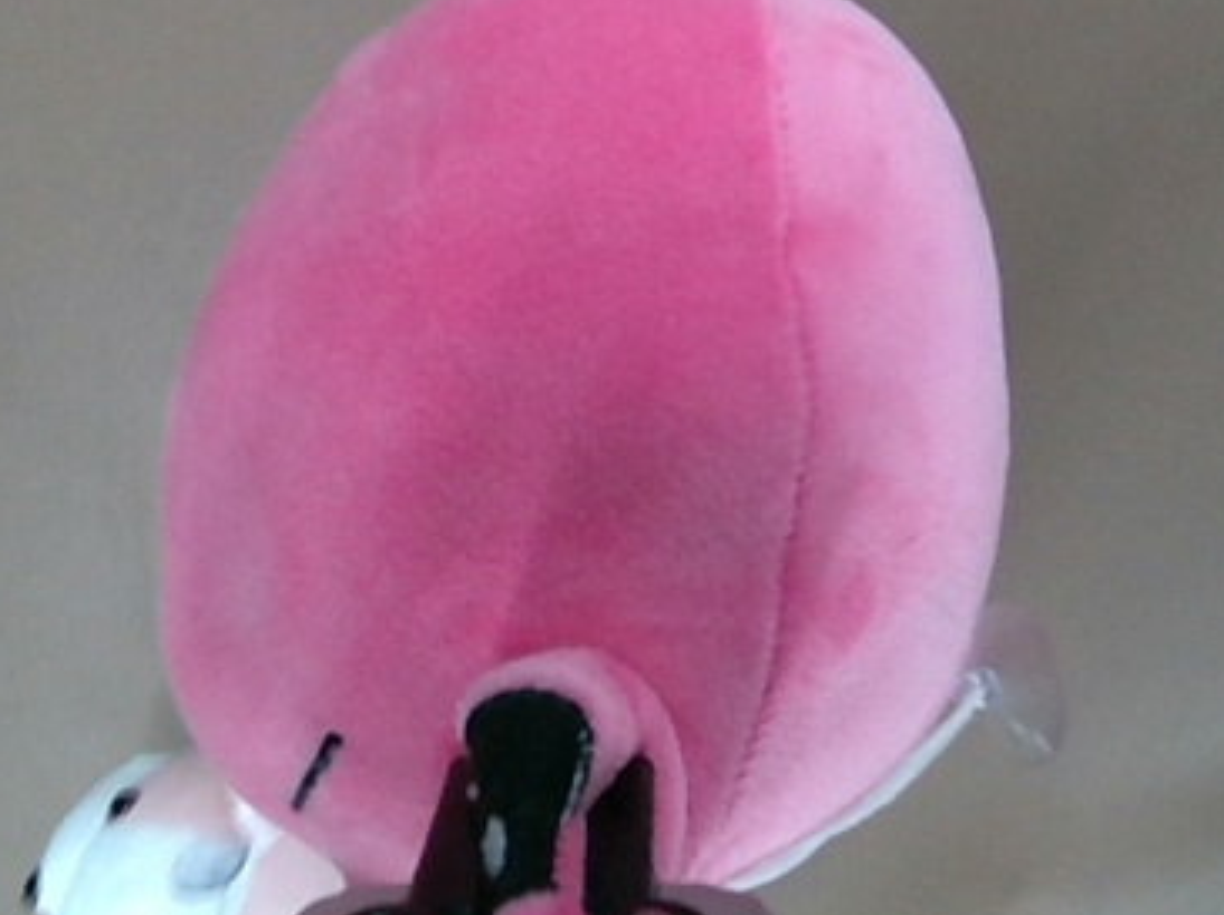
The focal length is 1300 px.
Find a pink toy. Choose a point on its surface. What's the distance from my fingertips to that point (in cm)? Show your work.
Where the fingertips would meet: pixel (549, 825), depth ~ 16.4 cm
Pink toy: pixel (595, 383), depth ~ 15.7 cm
Forward = object depth - fingertip depth = 15.7 - 16.4 = -0.7 cm
Right of the fingertips ~ 0.6 cm
Down from the fingertips ~ -5.6 cm
Distance = sqrt(forward**2 + right**2 + down**2) = sqrt((-0.7)**2 + 0.6**2 + (-5.6)**2) = 5.7 cm
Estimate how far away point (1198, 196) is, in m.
0.507
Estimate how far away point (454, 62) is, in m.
0.175
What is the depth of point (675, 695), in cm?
15.6
